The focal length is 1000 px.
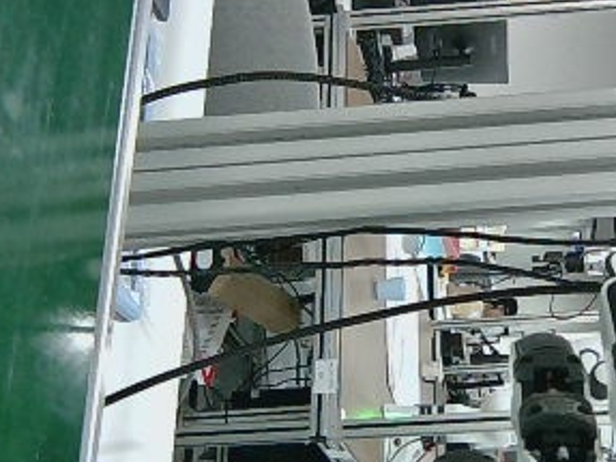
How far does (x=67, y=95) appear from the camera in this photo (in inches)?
12.46

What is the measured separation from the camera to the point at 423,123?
49.7cm

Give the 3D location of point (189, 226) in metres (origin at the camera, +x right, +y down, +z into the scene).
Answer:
(-0.057, -0.002, 0.509)

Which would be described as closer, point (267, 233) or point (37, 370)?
point (37, 370)

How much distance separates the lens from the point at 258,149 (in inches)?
20.08

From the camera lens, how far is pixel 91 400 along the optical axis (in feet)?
1.06

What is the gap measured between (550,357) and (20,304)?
0.14 metres

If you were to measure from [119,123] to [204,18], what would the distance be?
3.613ft

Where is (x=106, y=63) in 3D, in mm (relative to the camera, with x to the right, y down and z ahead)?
(-67, -56, 349)

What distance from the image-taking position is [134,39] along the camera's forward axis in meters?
0.38

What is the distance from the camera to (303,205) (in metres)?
0.49

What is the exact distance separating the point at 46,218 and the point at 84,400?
0.06 metres

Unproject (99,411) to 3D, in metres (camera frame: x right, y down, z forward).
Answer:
(-0.065, 0.057, 0.330)

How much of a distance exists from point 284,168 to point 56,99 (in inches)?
8.04

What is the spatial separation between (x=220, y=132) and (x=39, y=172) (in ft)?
0.75

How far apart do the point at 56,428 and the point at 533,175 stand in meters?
0.27

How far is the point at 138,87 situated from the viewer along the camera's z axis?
38.7cm

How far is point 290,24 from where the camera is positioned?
1544 mm

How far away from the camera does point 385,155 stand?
1.615ft
